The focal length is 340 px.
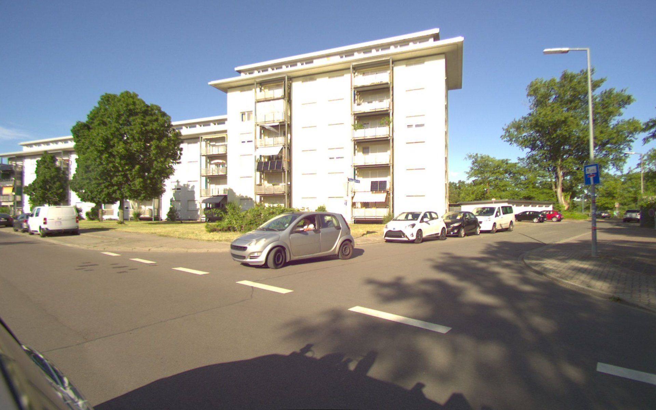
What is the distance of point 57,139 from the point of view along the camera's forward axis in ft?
208

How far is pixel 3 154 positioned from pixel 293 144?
63.1 metres

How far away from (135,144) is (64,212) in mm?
9069

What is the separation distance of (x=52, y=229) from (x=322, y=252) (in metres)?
19.7

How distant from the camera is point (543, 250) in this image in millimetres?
12520

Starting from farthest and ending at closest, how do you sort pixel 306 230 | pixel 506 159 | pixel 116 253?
pixel 506 159, pixel 116 253, pixel 306 230

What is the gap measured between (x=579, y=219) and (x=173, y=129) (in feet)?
186

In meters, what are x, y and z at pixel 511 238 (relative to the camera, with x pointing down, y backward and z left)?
(1.80, -18.22, -10.11)

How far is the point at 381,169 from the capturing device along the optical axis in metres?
37.6

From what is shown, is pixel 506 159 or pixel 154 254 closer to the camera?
pixel 154 254

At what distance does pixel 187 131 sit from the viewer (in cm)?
5158

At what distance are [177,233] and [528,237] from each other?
19.2 meters

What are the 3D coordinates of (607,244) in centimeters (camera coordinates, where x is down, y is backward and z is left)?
(166, -1419, -1184)

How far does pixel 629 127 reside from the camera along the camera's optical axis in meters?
50.1

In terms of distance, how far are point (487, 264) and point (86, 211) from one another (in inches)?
2325

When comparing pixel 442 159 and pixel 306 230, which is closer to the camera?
pixel 306 230

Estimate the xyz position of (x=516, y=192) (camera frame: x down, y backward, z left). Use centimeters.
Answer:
(-190, -5834, -3315)

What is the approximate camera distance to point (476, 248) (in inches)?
524

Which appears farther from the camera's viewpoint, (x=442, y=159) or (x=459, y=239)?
(x=442, y=159)

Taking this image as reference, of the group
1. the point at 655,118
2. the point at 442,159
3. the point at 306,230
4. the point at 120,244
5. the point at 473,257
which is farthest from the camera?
the point at 655,118

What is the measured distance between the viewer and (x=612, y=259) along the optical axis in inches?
386

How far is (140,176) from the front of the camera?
31070 mm

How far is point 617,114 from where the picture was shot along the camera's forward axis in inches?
2029
